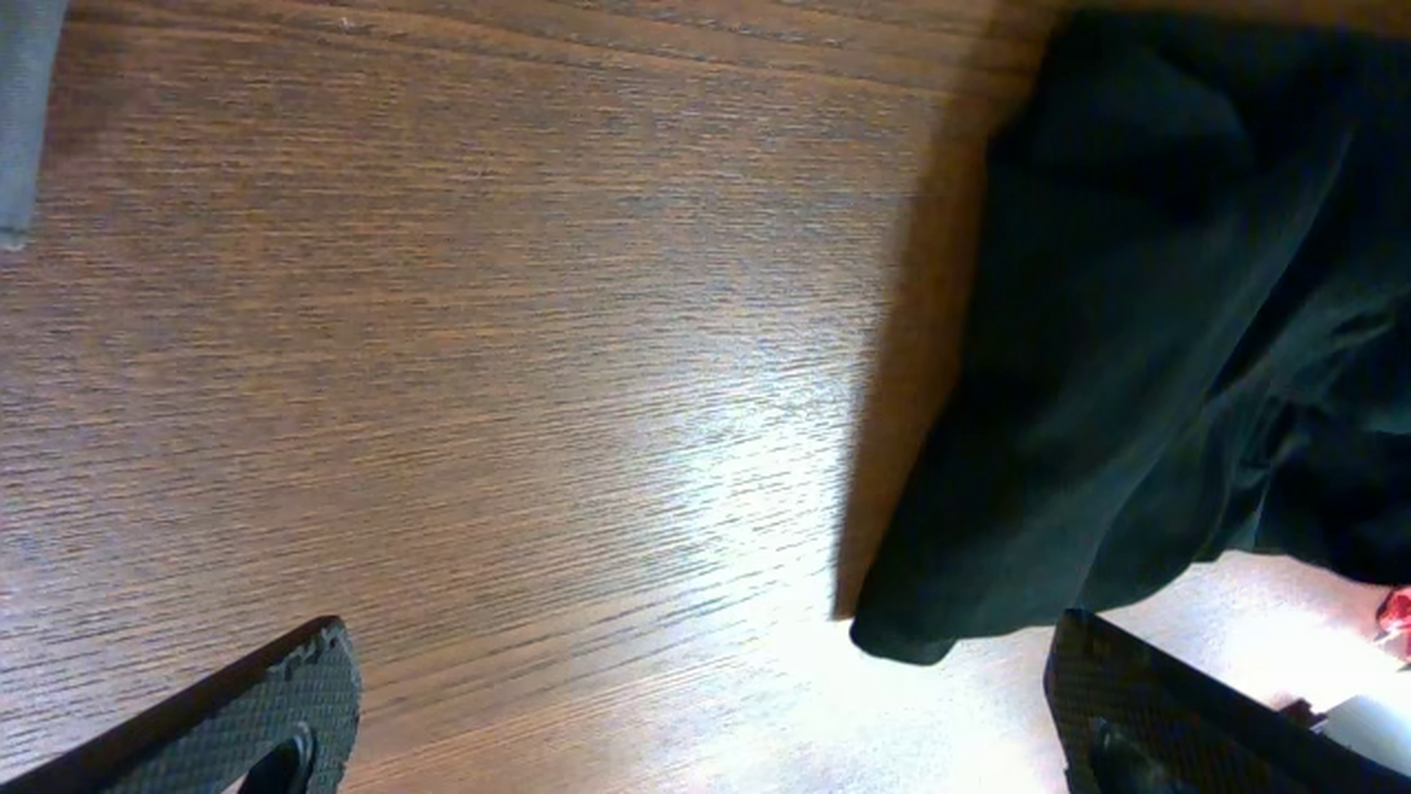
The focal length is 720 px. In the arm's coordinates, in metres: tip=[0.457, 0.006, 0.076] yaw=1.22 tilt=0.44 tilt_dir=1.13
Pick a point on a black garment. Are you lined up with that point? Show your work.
Black garment: at (1251, 106)
Spot straight below the gripper: (545, 383)
Gap right in the image ≈ 0.202 m
Gap up in the image ≈ 0.054 m
Image right, in the arm's axes = (cos(yaw), sin(yaw)) = (cos(1.22), sin(1.22)) = (0.344, 0.939)
Image up, in the arm's axes = (-sin(yaw), cos(yaw)) = (-0.939, 0.344)
Move = gap right * image right + gap up * image up = 0.202 * (0.344, 0.939) + 0.054 * (-0.939, 0.344) = (0.019, 0.208) m
Goal = tip + move = (0.457, 0.006) + (0.019, 0.208) = (0.476, 0.214) m
Length of the move = sqrt(0.019^2 + 0.208^2) = 0.209 m
Lined up (within 0.02 m)? 0.209 >= 0.02, so no
